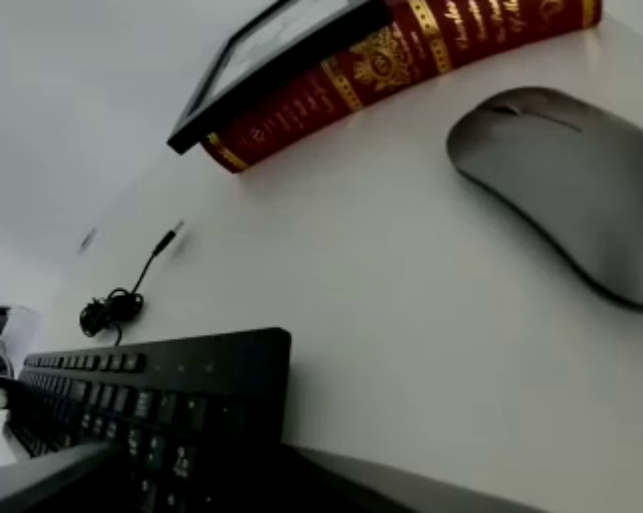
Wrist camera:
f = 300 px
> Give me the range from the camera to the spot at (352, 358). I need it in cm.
11.6 centimeters.
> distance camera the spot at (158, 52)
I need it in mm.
308 millimeters.
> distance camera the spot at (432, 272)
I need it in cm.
12.1 centimeters.
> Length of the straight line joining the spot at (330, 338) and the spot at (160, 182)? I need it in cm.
34.2 centimeters.
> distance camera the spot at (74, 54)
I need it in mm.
279 millimeters.
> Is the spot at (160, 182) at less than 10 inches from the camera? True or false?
False.
